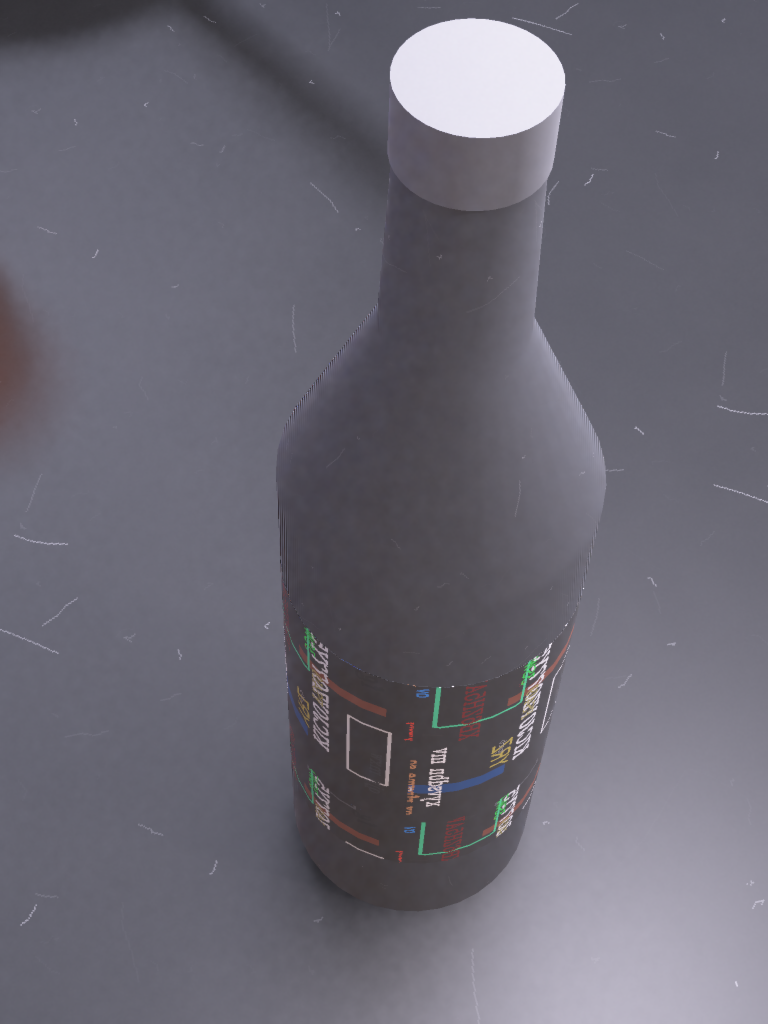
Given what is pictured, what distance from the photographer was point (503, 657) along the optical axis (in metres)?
0.374

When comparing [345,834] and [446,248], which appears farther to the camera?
[345,834]

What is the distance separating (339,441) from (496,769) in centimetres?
12.8

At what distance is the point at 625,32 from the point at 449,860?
42.7 cm

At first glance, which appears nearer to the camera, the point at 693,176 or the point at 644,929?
the point at 644,929

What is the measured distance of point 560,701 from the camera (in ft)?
1.792

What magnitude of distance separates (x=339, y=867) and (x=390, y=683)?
0.133m

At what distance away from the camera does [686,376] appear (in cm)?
62.6

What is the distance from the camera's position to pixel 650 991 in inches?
19.36

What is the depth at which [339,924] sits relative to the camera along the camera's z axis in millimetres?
501

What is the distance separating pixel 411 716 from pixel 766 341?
30.7 centimetres

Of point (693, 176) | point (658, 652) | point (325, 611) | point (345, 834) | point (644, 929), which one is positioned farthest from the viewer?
point (693, 176)

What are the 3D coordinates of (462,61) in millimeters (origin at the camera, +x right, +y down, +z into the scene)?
(14, -77, 277)

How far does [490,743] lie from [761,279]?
31.4 centimetres

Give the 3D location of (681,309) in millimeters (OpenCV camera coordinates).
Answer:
(119, -81, 645)

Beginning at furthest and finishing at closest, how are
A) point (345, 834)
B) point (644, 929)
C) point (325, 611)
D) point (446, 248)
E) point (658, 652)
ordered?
point (658, 652), point (644, 929), point (345, 834), point (325, 611), point (446, 248)

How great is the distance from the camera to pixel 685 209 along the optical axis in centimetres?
67.6

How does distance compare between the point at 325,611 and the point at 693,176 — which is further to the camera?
the point at 693,176

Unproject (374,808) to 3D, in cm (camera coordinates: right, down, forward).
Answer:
(-0.3, 8.2, 44.4)

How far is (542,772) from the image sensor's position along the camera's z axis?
53.1 centimetres

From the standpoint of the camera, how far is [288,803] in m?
0.523

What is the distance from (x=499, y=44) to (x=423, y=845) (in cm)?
25.2

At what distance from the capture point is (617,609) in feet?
1.860
